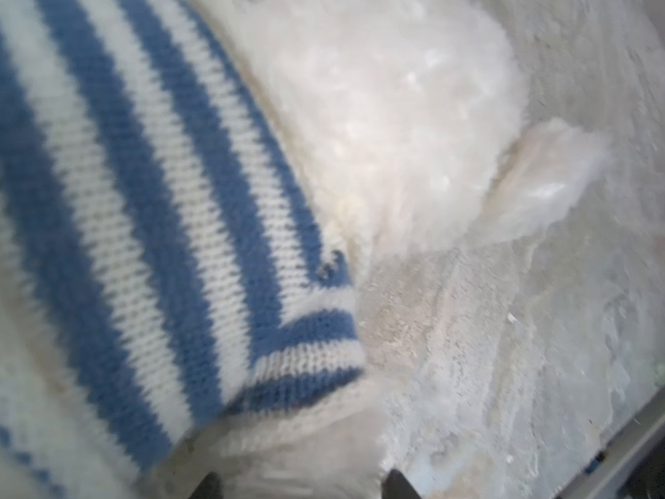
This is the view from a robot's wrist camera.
left/right + up/down from the gripper's centerline to the striped sweater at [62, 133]
Answer:
1.5 inches left, 3.4 inches up.
What is the distance between the camera and the striped sweater?
Answer:
2.1 inches.
